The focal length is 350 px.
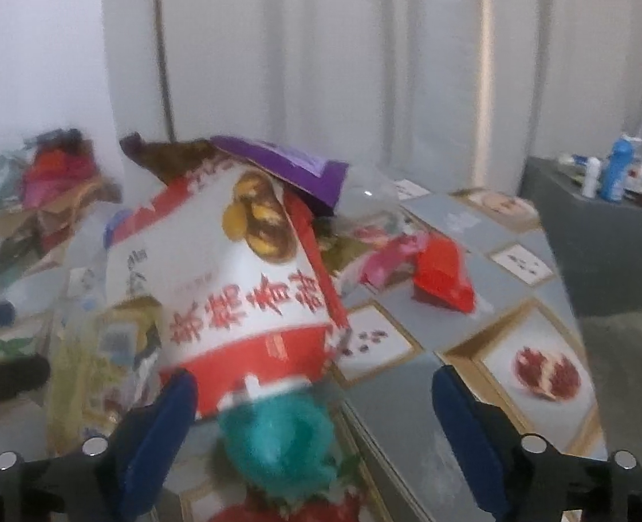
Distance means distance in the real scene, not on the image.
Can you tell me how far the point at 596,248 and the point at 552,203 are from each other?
0.597 ft

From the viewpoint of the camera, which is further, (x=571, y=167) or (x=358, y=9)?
(x=358, y=9)

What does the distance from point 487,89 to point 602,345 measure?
2.727 feet

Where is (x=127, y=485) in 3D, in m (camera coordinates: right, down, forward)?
(-0.044, 0.050, 0.059)

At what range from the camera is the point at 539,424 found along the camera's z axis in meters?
0.18

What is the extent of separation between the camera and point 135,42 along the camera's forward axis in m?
1.01

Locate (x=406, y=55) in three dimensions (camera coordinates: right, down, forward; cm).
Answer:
(28.6, -69.8, 102.2)

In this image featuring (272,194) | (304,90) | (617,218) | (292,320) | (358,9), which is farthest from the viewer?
(304,90)

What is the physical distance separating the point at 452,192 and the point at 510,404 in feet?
1.23

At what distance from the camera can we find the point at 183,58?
3.647 feet

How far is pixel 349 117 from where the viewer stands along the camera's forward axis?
1168mm

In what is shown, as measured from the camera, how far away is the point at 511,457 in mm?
67

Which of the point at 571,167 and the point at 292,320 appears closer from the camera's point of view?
the point at 292,320

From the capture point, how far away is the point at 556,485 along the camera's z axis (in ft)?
0.17

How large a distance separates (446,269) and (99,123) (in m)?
1.37

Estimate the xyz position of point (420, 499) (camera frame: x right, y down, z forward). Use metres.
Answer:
(0.055, 0.129, 0.155)

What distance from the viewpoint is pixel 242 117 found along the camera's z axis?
123.4 cm

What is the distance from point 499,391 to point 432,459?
0.245 ft

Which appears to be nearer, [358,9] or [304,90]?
[358,9]

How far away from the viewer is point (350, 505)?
0.510ft

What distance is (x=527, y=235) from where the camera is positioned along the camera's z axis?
39.7 cm

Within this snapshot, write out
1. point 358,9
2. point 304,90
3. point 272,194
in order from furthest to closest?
point 304,90 > point 358,9 > point 272,194

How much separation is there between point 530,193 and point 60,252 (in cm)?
115.1
